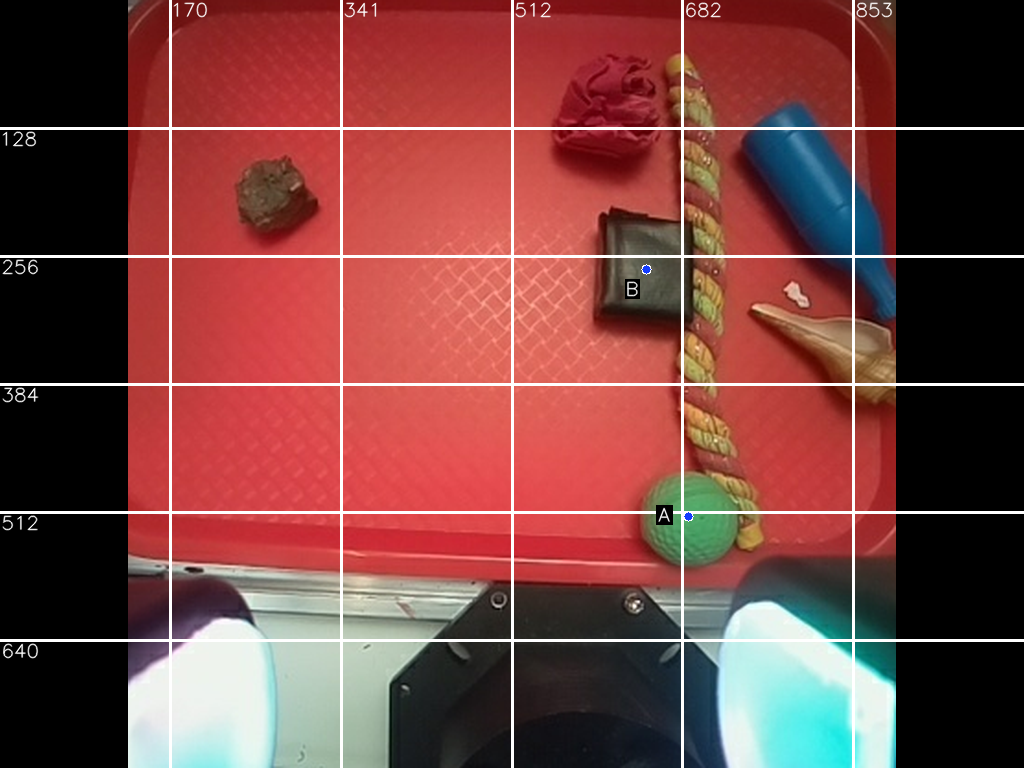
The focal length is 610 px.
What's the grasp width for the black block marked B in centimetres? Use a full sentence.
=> Measured across, the black block marked B comes to 4.2 centimeters.
